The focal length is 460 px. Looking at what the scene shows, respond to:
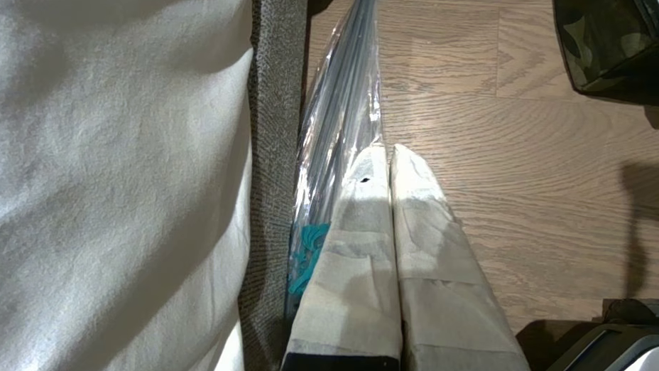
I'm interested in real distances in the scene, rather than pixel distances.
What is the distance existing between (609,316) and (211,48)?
1.968 feet

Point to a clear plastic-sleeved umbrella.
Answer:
[346, 98]

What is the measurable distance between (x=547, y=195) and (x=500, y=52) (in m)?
0.210

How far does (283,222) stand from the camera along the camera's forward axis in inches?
17.82

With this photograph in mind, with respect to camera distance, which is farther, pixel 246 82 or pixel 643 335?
pixel 643 335

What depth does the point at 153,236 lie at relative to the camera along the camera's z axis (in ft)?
0.568

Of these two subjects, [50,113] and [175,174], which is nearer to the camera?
[50,113]

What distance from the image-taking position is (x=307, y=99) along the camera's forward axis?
64.0 cm

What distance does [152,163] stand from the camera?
17.7 cm

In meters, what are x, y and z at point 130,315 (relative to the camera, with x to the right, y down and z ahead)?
(-0.071, 0.046, 0.166)

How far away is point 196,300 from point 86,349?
87 mm

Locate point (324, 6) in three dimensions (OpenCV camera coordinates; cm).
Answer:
(-0.6, -25.8, 66.2)

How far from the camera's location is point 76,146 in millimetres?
138

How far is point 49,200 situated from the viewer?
0.127 metres

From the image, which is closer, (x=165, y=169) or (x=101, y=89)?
(x=101, y=89)

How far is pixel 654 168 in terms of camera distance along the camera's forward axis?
0.609m

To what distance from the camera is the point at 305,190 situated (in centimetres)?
59.2

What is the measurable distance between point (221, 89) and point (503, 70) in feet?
1.648
